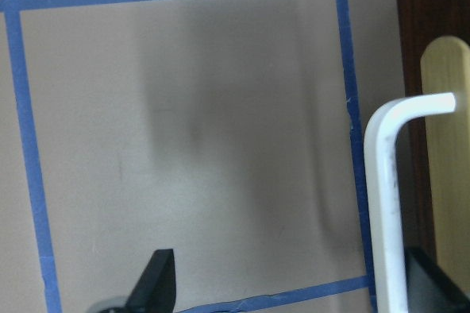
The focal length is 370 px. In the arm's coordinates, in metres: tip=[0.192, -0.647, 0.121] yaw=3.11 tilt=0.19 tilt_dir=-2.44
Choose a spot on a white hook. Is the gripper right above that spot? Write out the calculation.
White hook: pixel (384, 170)
Where the gripper would land: (250, 201)
Gap right in the picture ≈ 0.045 m
Gap up in the picture ≈ 0.036 m
Picture right, in the arm's axes = (cos(yaw), sin(yaw)) = (cos(3.11), sin(3.11)) = (-1.000, 0.032)
Picture up, in the arm's axes = (-sin(yaw), cos(yaw)) = (-0.032, -1.000)
Move = gap right * picture right + gap up * picture up = 0.045 * (-1.000, 0.032) + 0.036 * (-0.032, -1.000) = (-0.046, -0.035) m
Goal = tip + move = (0.192, -0.647) + (-0.046, -0.035) = (0.146, -0.682) m
Length of the move = sqrt((-0.046)^2 + (-0.035)^2) = 0.058 m
Lined up (within 0.02 m)? 0.058 >= 0.02, so no
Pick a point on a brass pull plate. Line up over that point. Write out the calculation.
Brass pull plate: pixel (452, 170)
Where the gripper would land: (250, 201)
Gap right in the picture ≈ 0.081 m
Gap up in the picture ≈ 0.035 m
Picture right, in the arm's axes = (cos(yaw), sin(yaw)) = (cos(3.11), sin(3.11)) = (-1.000, 0.032)
Picture up, in the arm's axes = (-sin(yaw), cos(yaw)) = (-0.032, -1.000)
Move = gap right * picture right + gap up * picture up = 0.081 * (-1.000, 0.032) + 0.035 * (-0.032, -1.000) = (-0.082, -0.032) m
Goal = tip + move = (0.192, -0.647) + (-0.082, -0.032) = (0.110, -0.679) m
Length of the move = sqrt((-0.082)^2 + (-0.032)^2) = 0.088 m
Lined up before moving (within 0.02 m)? 0.088 >= 0.02, so no
